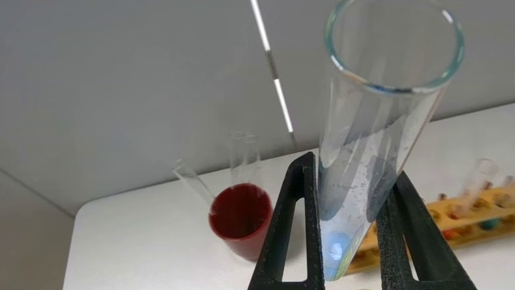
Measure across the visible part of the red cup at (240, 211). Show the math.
Actual size ≈ 8.9 cm
Edge pixels: (230, 247), (249, 183)
Size in the image = √((249 - 230)² + (247 - 183)²) = 67 px
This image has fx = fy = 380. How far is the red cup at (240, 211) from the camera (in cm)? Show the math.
Distance from the camera = focal length · actual size / size in the image = 380 · 8.9 / 67 = 50.5 cm
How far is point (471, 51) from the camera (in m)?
0.525
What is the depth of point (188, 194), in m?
0.625
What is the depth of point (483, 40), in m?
0.513
